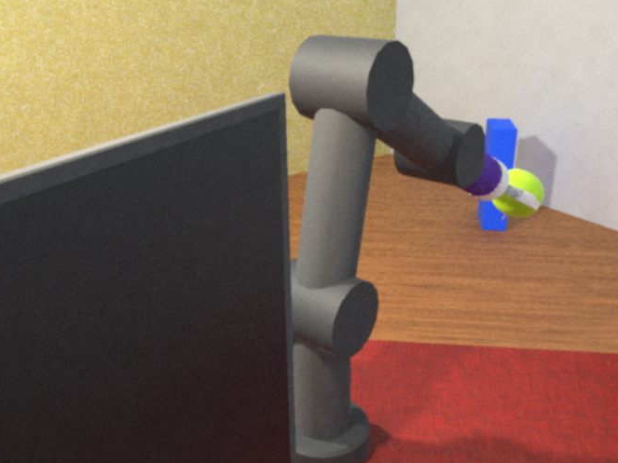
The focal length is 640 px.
Operator: How far back from the lens is the spot at column 235, row 280? Answer in millimetres. Reply in plain English.
Robot: I'd estimate 392 millimeters.
Operator: Which is the closer of the two, the spot at column 337, row 364 or the spot at column 4, row 327? Reply in plain English.
Robot: The nearer one is the spot at column 4, row 327.
Operator: Give the depth of the spot at column 551, row 316 relative to the camera. Answer in millimetres. Reply in plain English.
Robot: 2542 millimeters.
Operator: Is the camera more than 1700 millimeters away from the spot at column 394, row 141?
Robot: no
Operator: How far is the spot at column 361, row 403 from where the picture was taken? Answer in millimetres. Reply in plain English.
Robot: That's 788 millimeters.
Operator: Camera-to-spot at column 371, row 273 range? Answer in millimetres. Reply in plain English.
Robot: 2920 millimeters from the camera.
